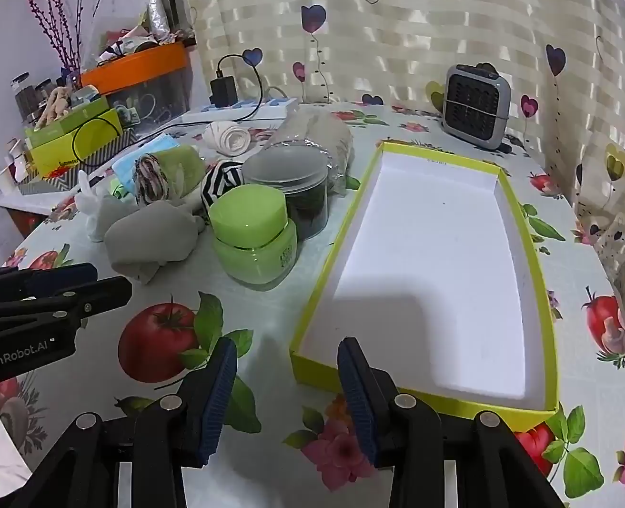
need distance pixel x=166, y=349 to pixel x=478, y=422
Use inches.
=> 7.2
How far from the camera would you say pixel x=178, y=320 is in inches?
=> 7.5
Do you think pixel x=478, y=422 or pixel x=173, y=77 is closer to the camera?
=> pixel x=478, y=422
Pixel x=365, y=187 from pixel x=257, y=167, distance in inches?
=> 3.8
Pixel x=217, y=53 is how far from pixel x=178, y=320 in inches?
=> 26.3
